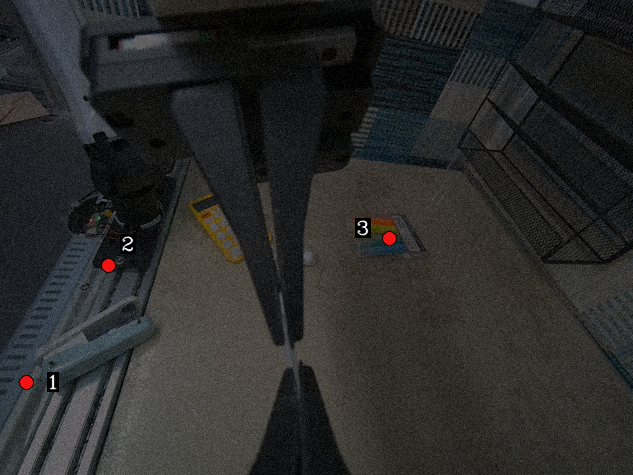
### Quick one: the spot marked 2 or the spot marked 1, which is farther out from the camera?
the spot marked 2

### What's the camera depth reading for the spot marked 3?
50.9 cm

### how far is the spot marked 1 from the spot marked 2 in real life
14.2 cm

